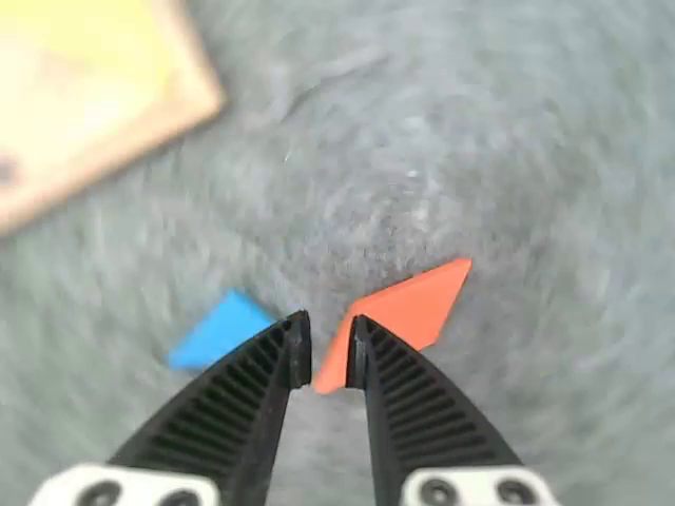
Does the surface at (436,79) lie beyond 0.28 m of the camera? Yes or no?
no
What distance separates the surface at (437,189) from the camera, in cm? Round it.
Approximately 18 cm.
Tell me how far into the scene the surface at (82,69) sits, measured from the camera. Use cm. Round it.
The camera is 15 cm from the surface at (82,69).
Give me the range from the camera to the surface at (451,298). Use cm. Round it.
18 cm, roughly.
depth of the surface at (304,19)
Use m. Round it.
Roughly 0.16 m.
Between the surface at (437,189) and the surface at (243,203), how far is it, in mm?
~72 mm
